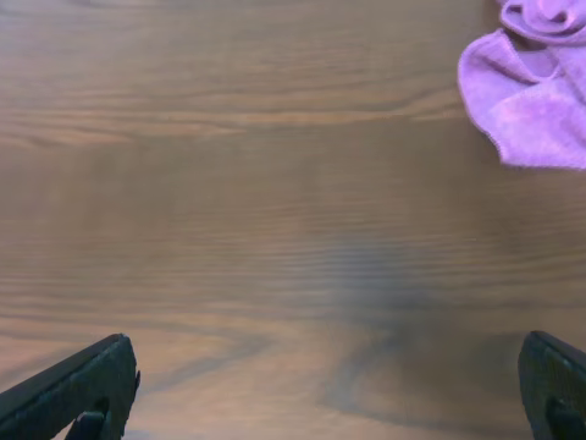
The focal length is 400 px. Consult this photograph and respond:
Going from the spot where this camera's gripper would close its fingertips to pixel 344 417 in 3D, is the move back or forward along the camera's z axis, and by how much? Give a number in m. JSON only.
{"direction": "forward", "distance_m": 0.133}

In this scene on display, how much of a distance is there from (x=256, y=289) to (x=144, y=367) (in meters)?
0.086

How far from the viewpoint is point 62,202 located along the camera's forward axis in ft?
1.119

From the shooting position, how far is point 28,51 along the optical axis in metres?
0.458

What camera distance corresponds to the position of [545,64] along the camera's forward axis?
0.300 metres

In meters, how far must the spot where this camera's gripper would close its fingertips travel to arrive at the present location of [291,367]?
0.162

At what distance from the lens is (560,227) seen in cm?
26.4

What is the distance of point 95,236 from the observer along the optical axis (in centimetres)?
31.9

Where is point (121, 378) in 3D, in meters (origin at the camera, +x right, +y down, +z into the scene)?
(-0.040, 0.037, 0.095)

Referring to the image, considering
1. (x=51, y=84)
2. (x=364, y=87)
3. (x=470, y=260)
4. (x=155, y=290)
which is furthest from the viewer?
(x=51, y=84)

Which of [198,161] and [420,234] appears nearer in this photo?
[420,234]

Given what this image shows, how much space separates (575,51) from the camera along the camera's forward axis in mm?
289

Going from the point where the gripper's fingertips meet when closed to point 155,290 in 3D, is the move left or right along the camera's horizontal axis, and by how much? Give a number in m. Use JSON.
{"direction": "left", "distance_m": 0.103}

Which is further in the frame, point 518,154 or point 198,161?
point 198,161

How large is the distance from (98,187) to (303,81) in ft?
0.669

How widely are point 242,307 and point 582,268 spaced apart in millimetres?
229

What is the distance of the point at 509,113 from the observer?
29.7 cm

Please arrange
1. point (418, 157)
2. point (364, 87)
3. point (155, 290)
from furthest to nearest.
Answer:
point (364, 87) → point (418, 157) → point (155, 290)

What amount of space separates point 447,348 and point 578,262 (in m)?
0.109

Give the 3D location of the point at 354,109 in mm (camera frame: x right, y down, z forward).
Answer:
(55, -98, 347)

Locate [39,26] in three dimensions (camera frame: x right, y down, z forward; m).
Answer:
(-0.296, -0.227, 0.482)

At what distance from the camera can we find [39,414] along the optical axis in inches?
2.83

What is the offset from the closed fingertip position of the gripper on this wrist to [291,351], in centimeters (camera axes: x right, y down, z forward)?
(-0.7, 4.9, 15.7)

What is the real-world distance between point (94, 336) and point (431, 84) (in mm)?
336

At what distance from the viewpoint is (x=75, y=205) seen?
1.106 feet

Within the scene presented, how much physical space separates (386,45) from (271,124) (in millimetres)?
145

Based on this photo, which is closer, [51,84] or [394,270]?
[394,270]
